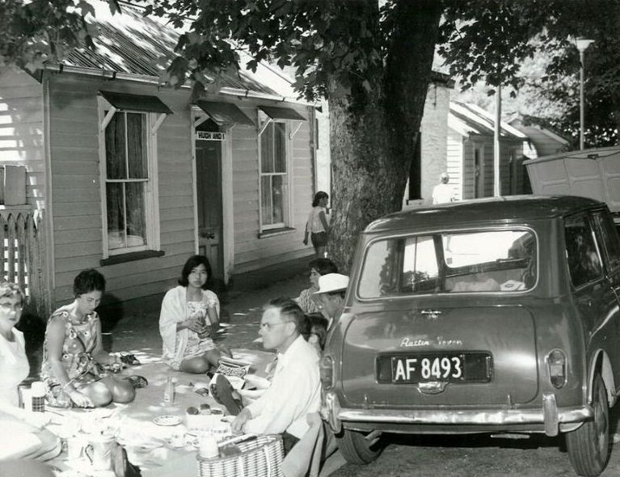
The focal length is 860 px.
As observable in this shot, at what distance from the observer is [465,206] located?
645 centimetres

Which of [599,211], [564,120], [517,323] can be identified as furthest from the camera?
[564,120]

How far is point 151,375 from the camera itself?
893cm

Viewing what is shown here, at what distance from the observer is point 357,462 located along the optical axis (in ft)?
20.5

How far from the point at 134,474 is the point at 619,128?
81.1 feet

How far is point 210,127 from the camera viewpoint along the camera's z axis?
14.0m

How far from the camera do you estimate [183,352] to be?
8.97 m

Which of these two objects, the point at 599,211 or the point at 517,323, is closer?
the point at 517,323

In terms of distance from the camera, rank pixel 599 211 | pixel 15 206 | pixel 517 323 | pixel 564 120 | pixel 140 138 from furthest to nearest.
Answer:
pixel 564 120 > pixel 140 138 > pixel 15 206 > pixel 599 211 > pixel 517 323

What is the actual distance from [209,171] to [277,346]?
8463 millimetres

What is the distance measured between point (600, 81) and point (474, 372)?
965 inches

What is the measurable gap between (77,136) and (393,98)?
13.6 ft

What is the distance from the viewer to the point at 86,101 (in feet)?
36.7

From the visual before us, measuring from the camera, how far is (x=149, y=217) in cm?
1248

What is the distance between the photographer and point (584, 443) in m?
5.52

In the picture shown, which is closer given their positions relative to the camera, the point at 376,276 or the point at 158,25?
the point at 376,276

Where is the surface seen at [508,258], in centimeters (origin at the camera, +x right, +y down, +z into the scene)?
(151, 15, 652)

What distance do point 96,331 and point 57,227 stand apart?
3.44m

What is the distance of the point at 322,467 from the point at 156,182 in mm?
7197

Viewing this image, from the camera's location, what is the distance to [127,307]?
11984 millimetres

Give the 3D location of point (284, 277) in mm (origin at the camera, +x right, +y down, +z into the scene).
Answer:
(-486, 760, 16609)

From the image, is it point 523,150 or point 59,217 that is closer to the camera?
point 59,217

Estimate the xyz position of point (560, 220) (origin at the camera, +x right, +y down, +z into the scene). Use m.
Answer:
(1.73, -0.13, 5.92)
